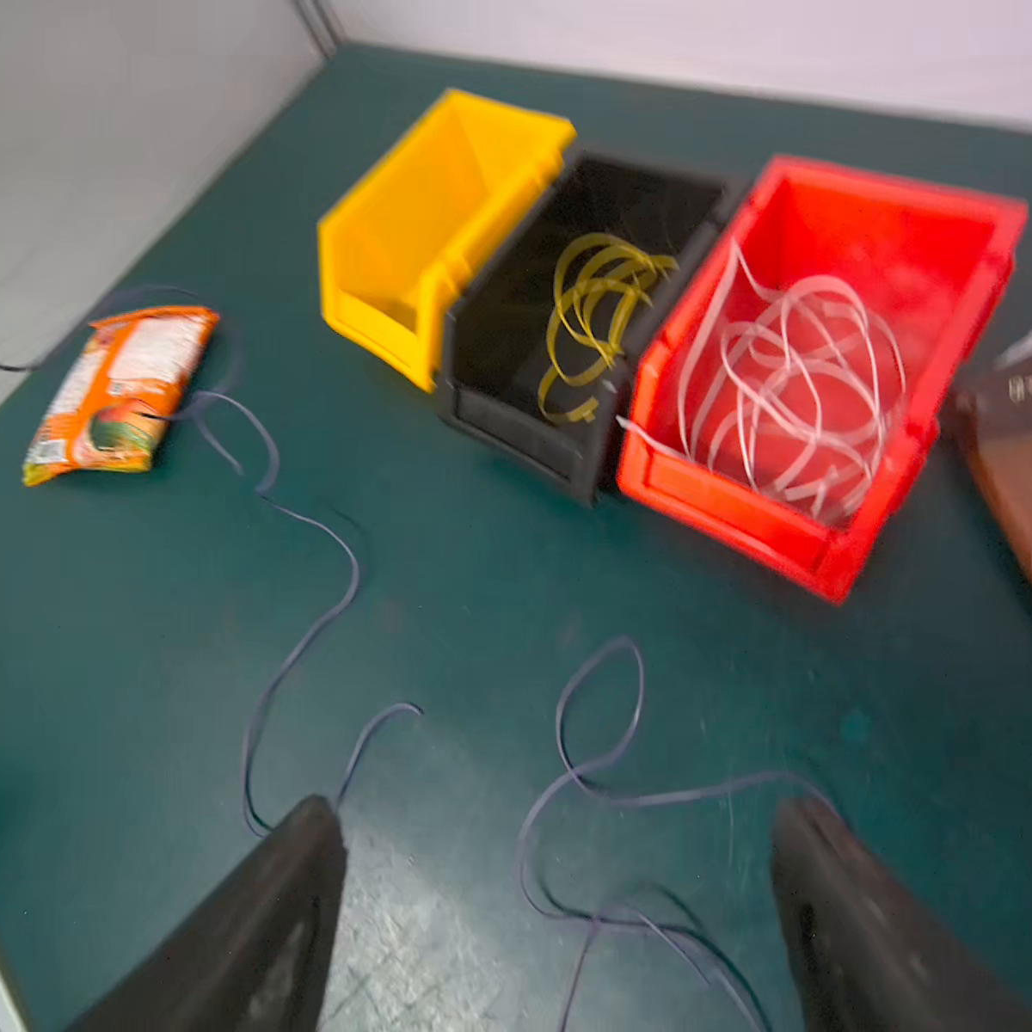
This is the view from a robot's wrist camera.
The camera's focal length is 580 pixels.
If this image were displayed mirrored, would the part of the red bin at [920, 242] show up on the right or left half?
left

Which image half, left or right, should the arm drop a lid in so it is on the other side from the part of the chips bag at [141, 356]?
right

